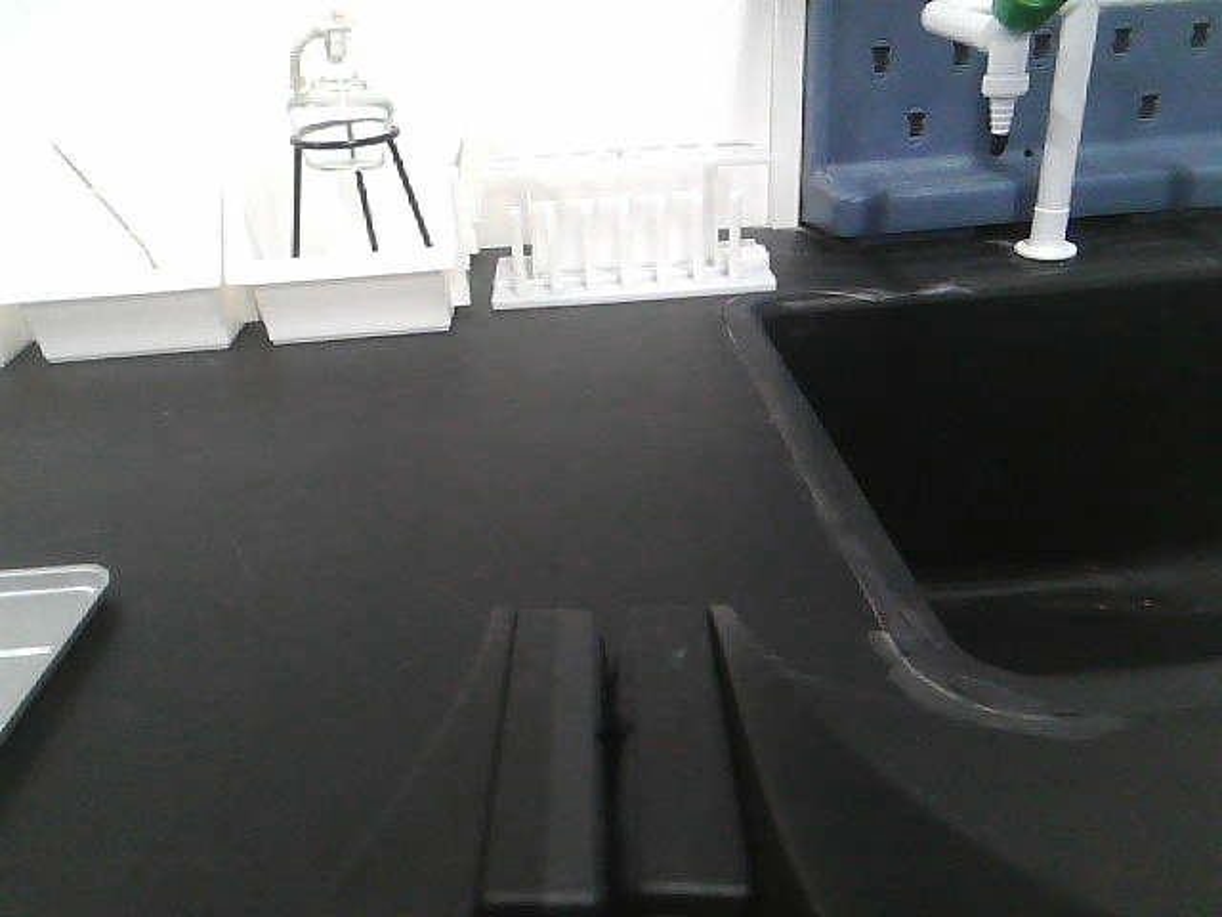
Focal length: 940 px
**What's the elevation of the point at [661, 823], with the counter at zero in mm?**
185 mm

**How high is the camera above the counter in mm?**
253 mm

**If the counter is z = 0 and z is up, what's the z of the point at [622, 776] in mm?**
184 mm

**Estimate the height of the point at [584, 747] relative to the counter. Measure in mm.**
185 mm

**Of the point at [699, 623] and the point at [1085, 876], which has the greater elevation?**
the point at [699, 623]

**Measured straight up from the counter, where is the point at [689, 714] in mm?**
182 mm

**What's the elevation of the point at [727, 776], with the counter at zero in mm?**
183 mm

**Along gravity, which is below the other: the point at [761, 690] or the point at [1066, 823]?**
the point at [1066, 823]

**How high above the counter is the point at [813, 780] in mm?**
187 mm

